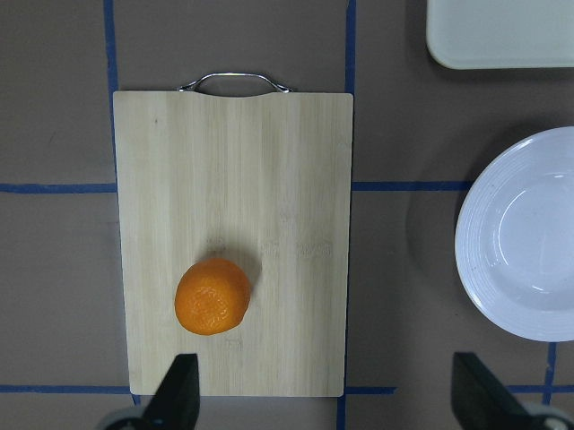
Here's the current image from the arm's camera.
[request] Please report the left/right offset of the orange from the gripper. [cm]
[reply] left by 8.3 cm
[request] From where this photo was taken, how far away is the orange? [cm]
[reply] about 38.3 cm
